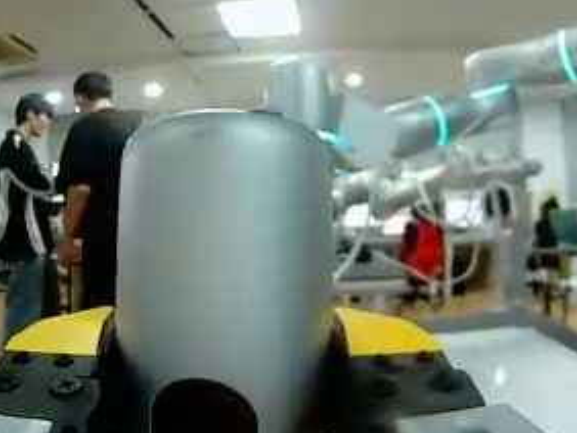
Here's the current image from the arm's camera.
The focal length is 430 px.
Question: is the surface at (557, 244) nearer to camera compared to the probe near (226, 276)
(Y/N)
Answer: N

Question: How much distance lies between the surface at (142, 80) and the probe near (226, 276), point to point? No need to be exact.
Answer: 4.9 m

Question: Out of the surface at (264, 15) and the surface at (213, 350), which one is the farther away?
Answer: the surface at (264, 15)

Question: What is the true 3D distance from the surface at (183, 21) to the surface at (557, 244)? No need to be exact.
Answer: 3.3 m

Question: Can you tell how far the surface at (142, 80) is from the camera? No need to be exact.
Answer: 4.4 m

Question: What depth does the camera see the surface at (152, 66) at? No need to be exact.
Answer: 4.2 m

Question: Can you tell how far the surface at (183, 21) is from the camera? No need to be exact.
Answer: 3.3 m

